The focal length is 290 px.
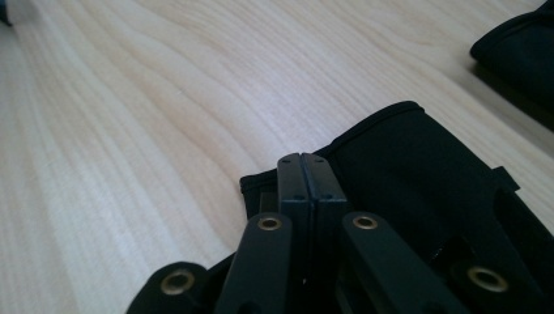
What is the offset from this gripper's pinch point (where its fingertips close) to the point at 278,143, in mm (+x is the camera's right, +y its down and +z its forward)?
(-8, -13, 15)

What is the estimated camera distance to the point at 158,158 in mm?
125

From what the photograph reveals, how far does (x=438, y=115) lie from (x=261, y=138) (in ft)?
0.271

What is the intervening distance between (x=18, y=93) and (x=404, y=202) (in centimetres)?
18.7

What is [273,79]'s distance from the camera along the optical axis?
144 mm

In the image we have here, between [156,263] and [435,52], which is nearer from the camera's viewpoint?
[156,263]

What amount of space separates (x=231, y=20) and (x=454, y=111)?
0.418 ft

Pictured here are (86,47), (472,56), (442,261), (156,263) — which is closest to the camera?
(442,261)

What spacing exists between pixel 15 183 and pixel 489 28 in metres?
0.247

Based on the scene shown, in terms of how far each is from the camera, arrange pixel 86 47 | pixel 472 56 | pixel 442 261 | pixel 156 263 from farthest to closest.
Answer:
pixel 86 47 → pixel 472 56 → pixel 156 263 → pixel 442 261

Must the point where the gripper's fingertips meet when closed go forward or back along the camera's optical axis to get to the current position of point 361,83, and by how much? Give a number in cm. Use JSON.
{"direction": "forward", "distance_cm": 2.9}

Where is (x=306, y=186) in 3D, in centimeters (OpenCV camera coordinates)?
(0.8, 0.8, 8.0)

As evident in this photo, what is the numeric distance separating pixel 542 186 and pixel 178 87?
0.550 ft

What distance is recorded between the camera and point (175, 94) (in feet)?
0.463

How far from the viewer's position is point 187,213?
0.375 ft

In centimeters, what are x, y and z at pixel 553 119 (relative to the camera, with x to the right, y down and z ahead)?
(12.6, -1.7, 12.9)

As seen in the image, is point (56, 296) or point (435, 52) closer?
point (56, 296)

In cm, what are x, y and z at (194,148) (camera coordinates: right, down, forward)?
(-3.7, -0.4, 12.7)

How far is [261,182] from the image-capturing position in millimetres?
101

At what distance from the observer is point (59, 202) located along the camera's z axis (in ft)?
0.387

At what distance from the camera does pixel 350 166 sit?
10.2cm

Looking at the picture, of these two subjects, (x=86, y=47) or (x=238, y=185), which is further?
(x=86, y=47)

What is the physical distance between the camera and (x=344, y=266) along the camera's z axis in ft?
0.228

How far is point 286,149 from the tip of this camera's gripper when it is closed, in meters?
0.017

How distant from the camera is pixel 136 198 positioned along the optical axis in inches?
4.64

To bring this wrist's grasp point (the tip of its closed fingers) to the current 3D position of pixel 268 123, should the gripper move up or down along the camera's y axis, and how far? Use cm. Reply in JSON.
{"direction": "up", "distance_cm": 2.2}

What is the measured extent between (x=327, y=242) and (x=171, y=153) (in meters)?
0.082
